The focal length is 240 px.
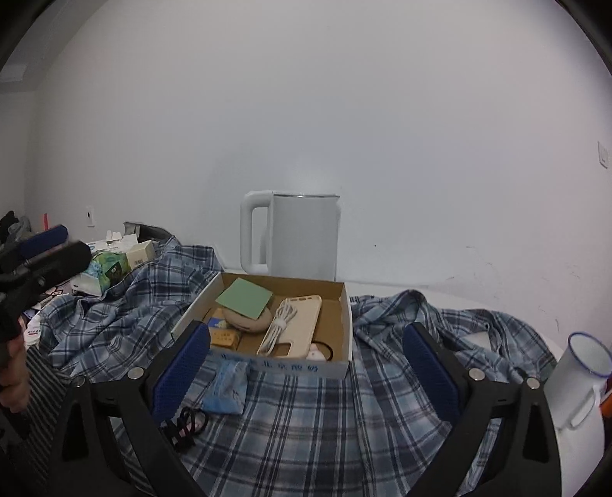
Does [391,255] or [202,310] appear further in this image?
[391,255]

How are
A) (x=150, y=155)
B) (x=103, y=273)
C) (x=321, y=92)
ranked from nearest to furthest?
1. (x=103, y=273)
2. (x=321, y=92)
3. (x=150, y=155)

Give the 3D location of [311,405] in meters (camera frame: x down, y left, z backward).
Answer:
(0.177, -0.007, -0.225)

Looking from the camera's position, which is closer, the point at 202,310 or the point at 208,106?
the point at 202,310

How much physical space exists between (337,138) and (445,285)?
44.7cm

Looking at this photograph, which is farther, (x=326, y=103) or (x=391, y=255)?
(x=391, y=255)

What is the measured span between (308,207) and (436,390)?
37.9 cm

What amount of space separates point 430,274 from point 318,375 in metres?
0.407

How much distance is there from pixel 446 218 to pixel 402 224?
0.367 ft

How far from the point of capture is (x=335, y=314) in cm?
39.0

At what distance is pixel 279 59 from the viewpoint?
446 mm

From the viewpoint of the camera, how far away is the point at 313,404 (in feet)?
0.747

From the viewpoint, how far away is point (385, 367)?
282 millimetres

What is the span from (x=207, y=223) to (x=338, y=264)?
36.7 centimetres

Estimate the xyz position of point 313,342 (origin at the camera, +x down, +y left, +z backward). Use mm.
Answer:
(137, -11, -327)

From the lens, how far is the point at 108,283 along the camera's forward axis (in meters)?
0.363

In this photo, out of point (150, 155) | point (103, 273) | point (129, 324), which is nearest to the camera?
point (129, 324)

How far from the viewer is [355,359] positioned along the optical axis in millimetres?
278

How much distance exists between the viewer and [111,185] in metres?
0.649

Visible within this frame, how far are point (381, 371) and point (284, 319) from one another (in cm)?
16.4

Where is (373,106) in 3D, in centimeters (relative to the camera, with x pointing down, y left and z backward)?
(-32.0, -15.1, -45.0)

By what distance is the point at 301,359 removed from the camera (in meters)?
0.256

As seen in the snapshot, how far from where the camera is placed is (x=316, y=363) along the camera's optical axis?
0.256m
